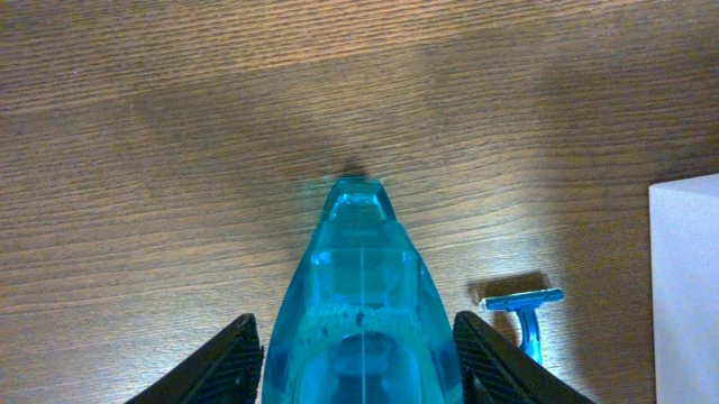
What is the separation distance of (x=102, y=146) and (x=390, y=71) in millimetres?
153

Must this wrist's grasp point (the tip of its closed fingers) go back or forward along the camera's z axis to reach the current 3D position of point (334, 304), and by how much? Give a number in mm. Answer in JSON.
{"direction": "back", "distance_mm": 28}

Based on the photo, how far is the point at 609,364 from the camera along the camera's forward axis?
212mm

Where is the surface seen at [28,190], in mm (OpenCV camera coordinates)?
(-174, -7, 190)

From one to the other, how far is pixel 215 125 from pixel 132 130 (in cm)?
4.3

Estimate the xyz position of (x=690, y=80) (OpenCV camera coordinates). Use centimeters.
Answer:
(16.9, -6.3, 18.5)

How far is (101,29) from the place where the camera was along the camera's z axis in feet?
0.584

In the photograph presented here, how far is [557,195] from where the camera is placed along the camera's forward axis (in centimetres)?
19.4

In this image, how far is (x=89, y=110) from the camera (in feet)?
0.604

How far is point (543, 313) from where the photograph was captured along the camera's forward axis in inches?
8.09

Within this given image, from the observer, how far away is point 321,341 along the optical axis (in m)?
0.065

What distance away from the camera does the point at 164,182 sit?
190 millimetres

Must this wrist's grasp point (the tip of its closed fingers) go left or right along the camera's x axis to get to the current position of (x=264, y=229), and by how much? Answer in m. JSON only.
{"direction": "left", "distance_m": 0.050}

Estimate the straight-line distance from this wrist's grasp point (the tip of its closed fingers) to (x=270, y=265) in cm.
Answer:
11.4

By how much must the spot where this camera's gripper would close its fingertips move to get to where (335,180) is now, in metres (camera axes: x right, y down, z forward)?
(-0.012, -0.046, 0.097)

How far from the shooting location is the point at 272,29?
0.180 metres

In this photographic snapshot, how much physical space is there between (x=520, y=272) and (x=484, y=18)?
0.441ft

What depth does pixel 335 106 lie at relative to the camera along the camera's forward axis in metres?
0.187

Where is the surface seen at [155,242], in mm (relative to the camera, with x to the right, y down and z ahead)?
(-110, 22, 195)

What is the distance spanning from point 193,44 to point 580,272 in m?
0.238

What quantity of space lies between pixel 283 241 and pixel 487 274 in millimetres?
113

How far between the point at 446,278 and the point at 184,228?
14.5 cm
